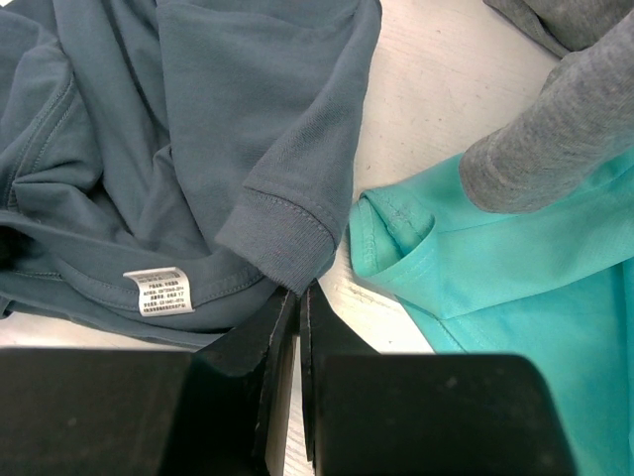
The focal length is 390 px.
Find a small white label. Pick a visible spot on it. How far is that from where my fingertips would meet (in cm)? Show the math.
Where the fingertips would meet: pixel (300, 287), depth ≈ 14.9 cm
Small white label: pixel (163, 288), depth ≈ 18.7 cm
Forward = object depth − fingertip depth = 18.7 − 14.9 = 3.8 cm
Right of the fingertips ≈ -6.8 cm
Down from the fingertips ≈ 0.5 cm
Distance = √(forward² + right² + down²) = √(3.8² + (-6.8)² + 0.5²) = 7.8 cm
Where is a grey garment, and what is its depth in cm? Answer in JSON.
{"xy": [578, 126], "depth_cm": 11.1}
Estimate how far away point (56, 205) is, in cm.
20.9
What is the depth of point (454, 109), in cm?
25.9
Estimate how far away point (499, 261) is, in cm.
22.0
